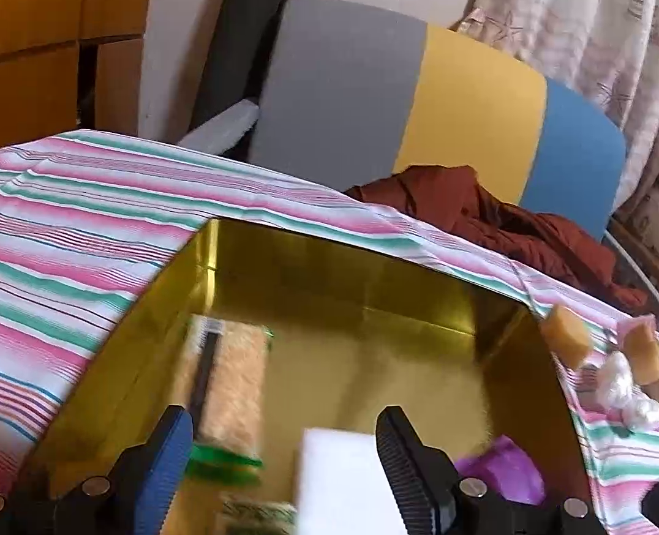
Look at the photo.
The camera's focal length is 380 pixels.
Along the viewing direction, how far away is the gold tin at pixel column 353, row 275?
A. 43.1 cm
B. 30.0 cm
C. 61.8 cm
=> B
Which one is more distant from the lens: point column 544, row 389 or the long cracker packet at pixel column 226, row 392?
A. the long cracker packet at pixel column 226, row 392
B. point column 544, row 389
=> B
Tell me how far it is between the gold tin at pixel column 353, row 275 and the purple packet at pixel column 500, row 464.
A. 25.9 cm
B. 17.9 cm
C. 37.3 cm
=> B
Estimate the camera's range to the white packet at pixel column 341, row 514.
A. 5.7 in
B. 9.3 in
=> A
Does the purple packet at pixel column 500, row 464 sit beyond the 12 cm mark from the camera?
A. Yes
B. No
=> A
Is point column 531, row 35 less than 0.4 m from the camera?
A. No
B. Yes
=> A
